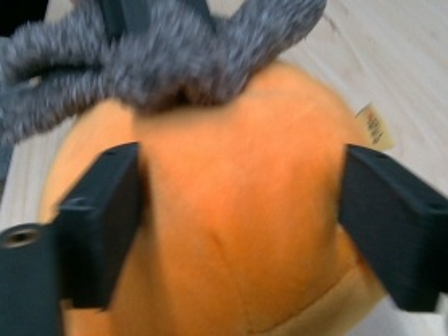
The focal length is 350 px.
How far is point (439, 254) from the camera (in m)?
0.065
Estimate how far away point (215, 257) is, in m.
0.095
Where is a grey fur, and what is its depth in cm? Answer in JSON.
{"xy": [171, 65], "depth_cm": 10.2}
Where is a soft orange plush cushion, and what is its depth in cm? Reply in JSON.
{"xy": [245, 265], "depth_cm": 9.5}
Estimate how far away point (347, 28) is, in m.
0.317
